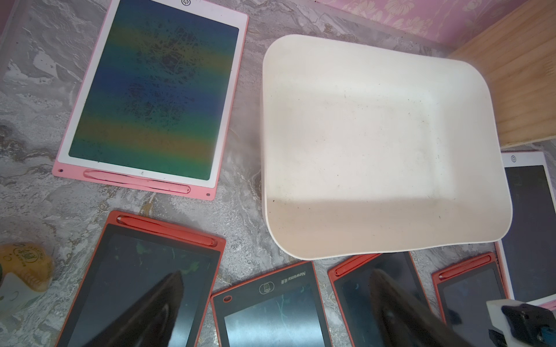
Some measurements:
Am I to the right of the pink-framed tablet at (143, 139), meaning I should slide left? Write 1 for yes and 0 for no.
1
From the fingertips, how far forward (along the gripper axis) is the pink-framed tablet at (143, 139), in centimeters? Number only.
18.5
